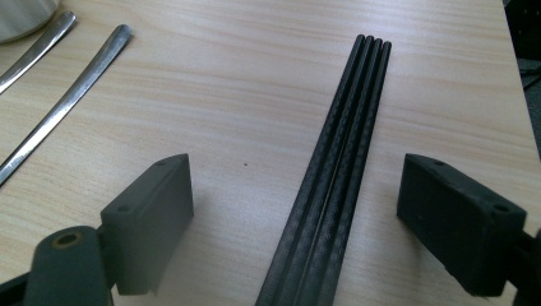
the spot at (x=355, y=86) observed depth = 129 millimetres
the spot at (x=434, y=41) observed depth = 148 millimetres
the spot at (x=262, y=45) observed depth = 147 millimetres
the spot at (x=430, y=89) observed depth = 131 millimetres
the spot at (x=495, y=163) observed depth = 112 millimetres
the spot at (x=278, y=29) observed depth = 153 millimetres
